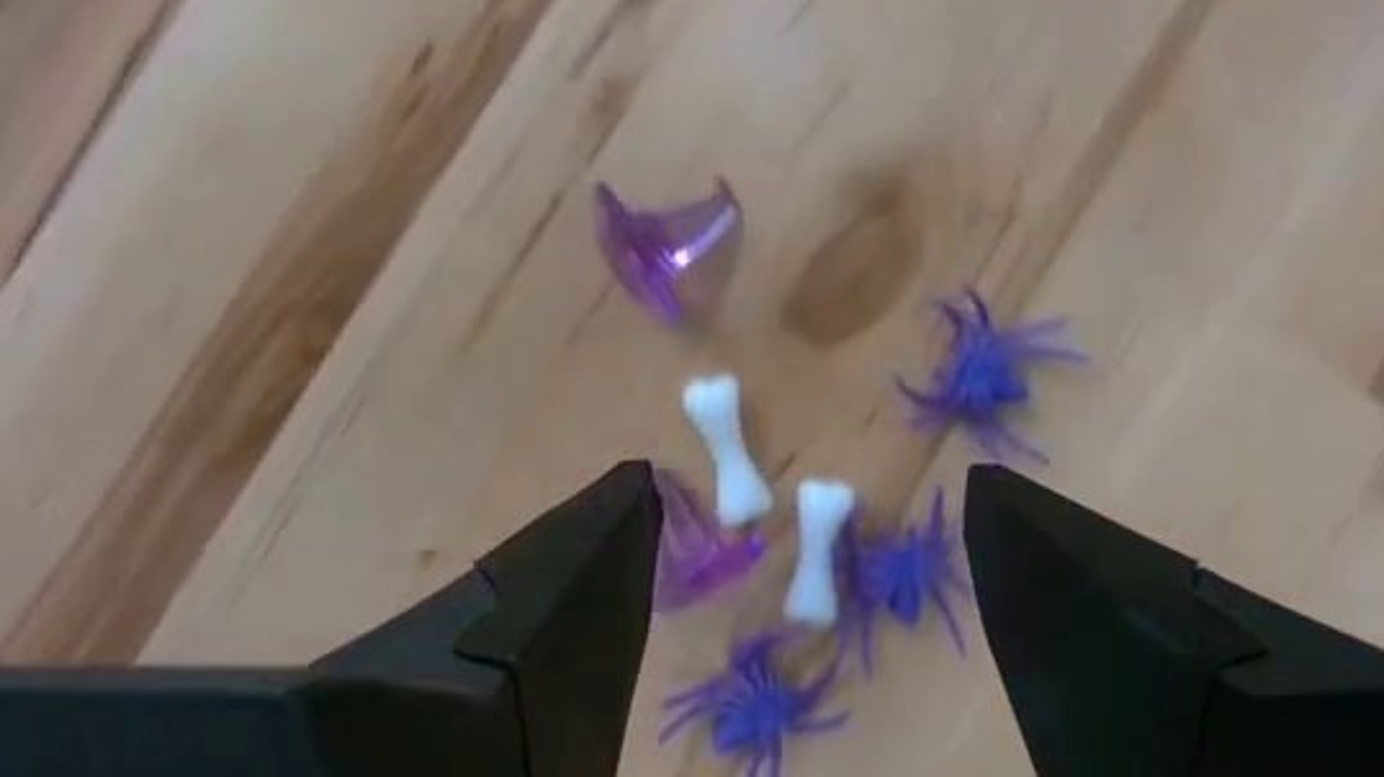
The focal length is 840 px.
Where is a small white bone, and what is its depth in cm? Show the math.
Location: (708, 392)
Endpoints: (706, 379), (748, 522)
Size in pixels = sqrt((748 - 706)^2 + (522 - 379)^2) = 149 px
Physical size ≈ 2.6 cm
Depth = focal length * physical size / size in pixels = 840 * 2.6 / 149 = 14.7 cm
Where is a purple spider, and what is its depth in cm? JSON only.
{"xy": [978, 382], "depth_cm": 14.8}
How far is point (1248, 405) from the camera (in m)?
0.158
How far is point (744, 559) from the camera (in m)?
0.145
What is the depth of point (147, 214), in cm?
12.4
